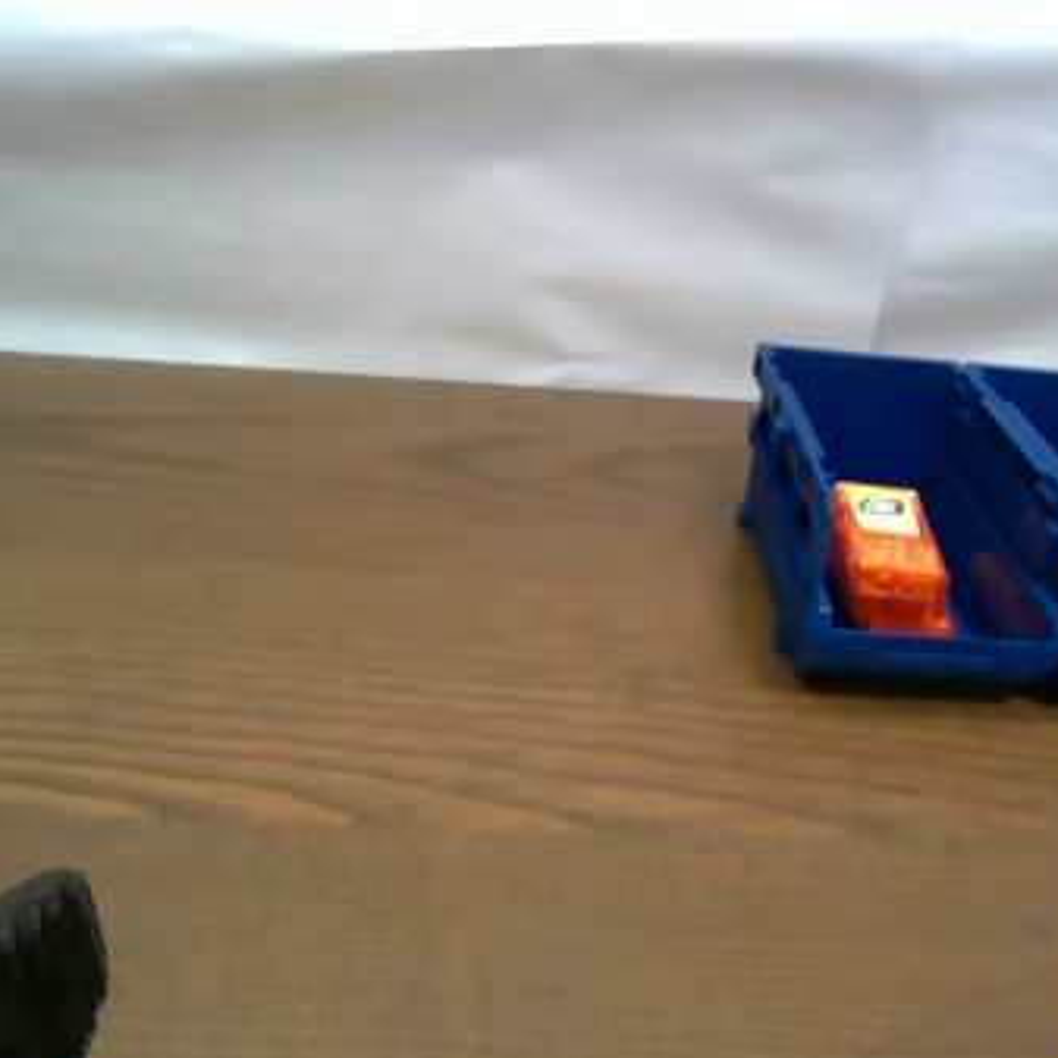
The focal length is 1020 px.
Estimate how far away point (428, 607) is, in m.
0.422
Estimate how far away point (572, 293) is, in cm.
59.3
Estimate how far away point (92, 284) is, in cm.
59.1
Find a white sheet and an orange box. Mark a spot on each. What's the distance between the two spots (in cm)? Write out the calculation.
White sheet: pixel (535, 193), depth ≈ 56.3 cm
Orange box: pixel (890, 566), depth ≈ 39.3 cm
Offset across the image ≈ 25.2 cm
Depth offset = 56.3 - 39.3 = 17.0 cm
Distance = sqrt(offset across the image^2 + depth offset^2) = sqrt(25.2^2 + 17.0^2) = 30.4 cm
